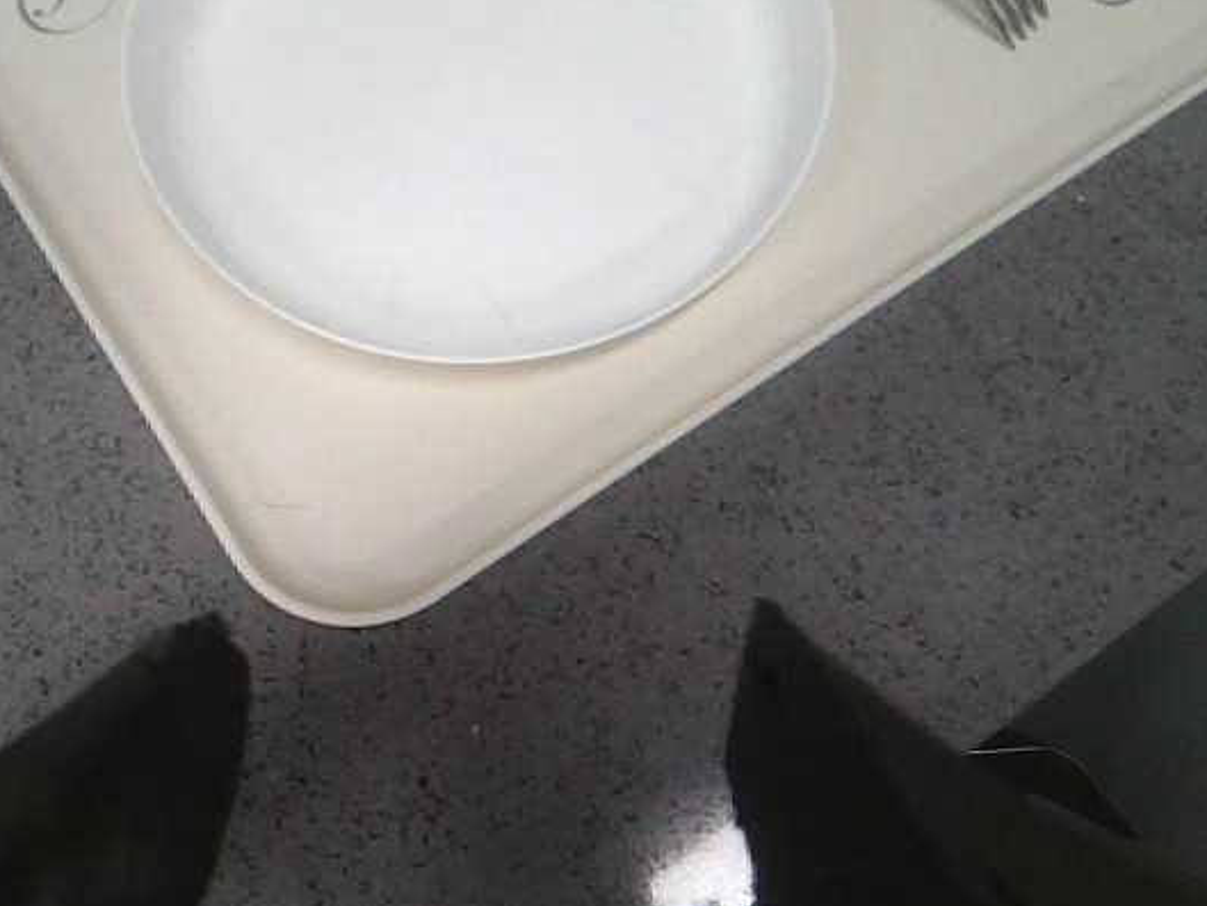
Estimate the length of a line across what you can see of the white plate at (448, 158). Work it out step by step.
Real span ≈ 17.3 cm
Edge pixels: (140, 158), (811, 158)
Span in the image = 811 - 140 = 671 px
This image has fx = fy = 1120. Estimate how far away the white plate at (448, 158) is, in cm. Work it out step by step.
Depth = focal length · real span / span in the image = 1120 · 17.3 / 671 = 28.9 cm
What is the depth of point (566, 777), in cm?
25.4
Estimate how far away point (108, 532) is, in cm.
27.7
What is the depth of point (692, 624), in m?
0.265
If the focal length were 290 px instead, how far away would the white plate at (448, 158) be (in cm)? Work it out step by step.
Depth = focal length · real span / span in the image = 290 · 17.3 / 671 = 7.5 cm
